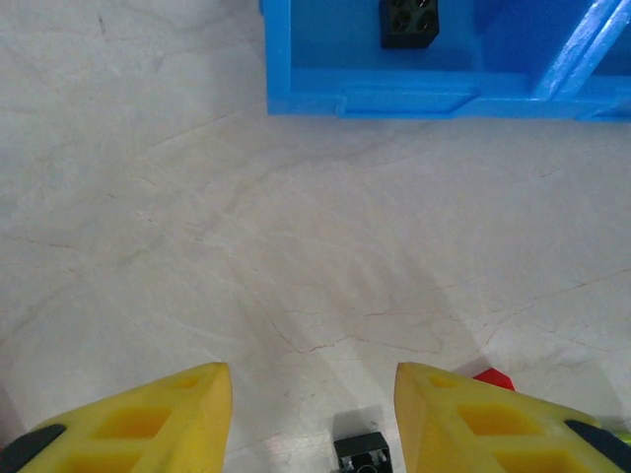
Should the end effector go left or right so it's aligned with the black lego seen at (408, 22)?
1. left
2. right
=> 2
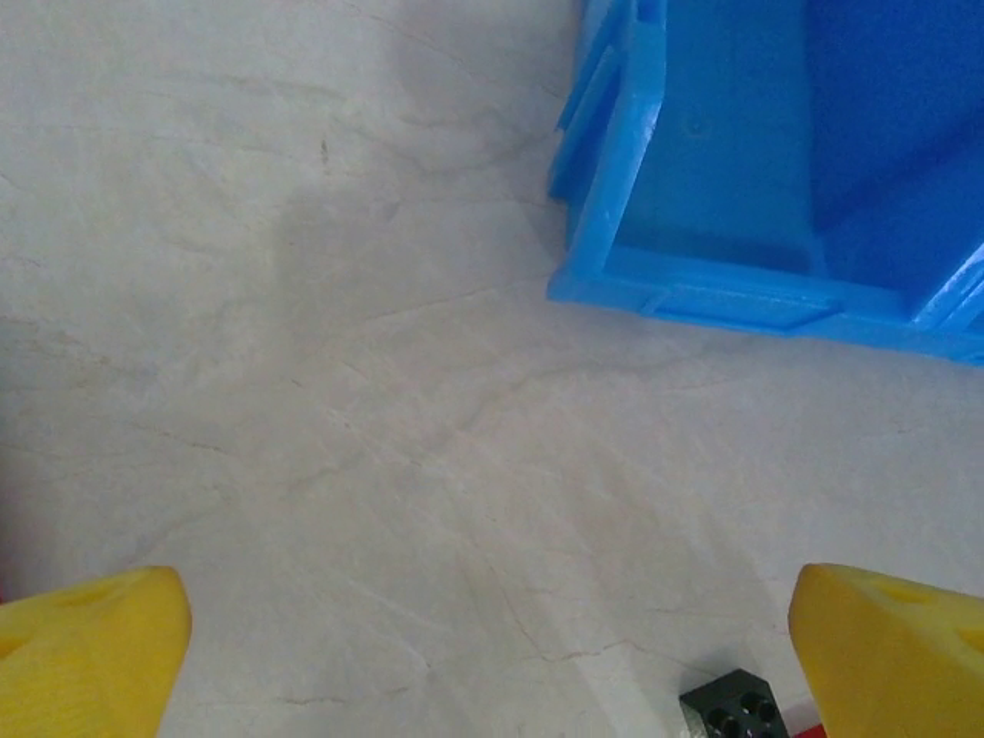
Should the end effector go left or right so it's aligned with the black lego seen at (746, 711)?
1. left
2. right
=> 2
